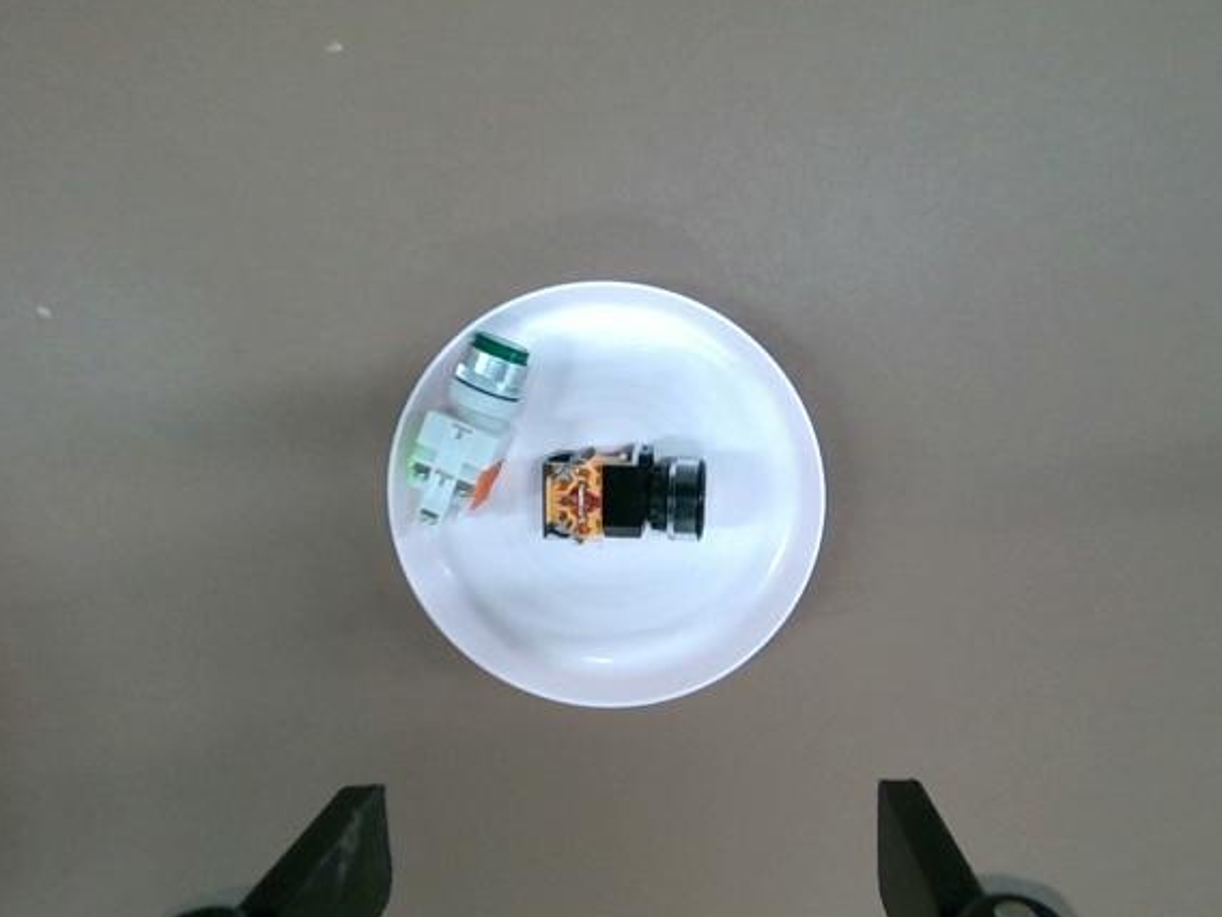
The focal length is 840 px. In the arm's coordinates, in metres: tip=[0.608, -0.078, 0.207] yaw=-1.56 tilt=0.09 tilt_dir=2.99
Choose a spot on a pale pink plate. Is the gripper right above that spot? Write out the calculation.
Pale pink plate: at (704, 621)
Going straight down, the gripper lands at: (664, 530)
Error right in the image ≈ 0.018 m
Error up in the image ≈ -0.042 m
Image right, in the arm's axes = (cos(yaw), sin(yaw)) = (cos(-1.56), sin(-1.56)) = (0.011, -1.000)
Image up, in the arm's axes = (-sin(yaw), cos(yaw)) = (1.000, 0.011)
Move = error right × image right + error up × image up = 0.018 × (0.011, -1.000) + (-0.042) × (1.000, 0.011) = (-0.042, -0.018) m
Target = tip + move = (0.608, -0.078) + (-0.042, -0.018) = (0.566, -0.096) m
Length of the move = √((-0.042)² + (-0.018)²) = 0.046 m
Lined up (within 0.02 m)? 0.046 ≥ 0.02, so no
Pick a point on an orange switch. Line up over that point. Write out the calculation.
Orange switch: at (624, 498)
Going straight down, the gripper lands at: (664, 530)
Error right in the image ≈ -0.015 m
Error up in the image ≈ 0.021 m
Image right, in the arm's axes = (cos(yaw), sin(yaw)) = (cos(-1.56), sin(-1.56)) = (0.011, -1.000)
Image up, in the arm's axes = (-sin(yaw), cos(yaw)) = (1.000, 0.011)
Move = error right × image right + error up × image up = -0.015 × (0.011, -1.000) + 0.021 × (1.000, 0.011) = (0.021, 0.015) m
Target = tip + move = (0.608, -0.078) + (0.021, 0.015) = (0.629, -0.063) m
Length of the move = √(0.021² + 0.015²) = 0.026 m
Already lined up (within 0.02 m)? 0.026 ≥ 0.02, so no
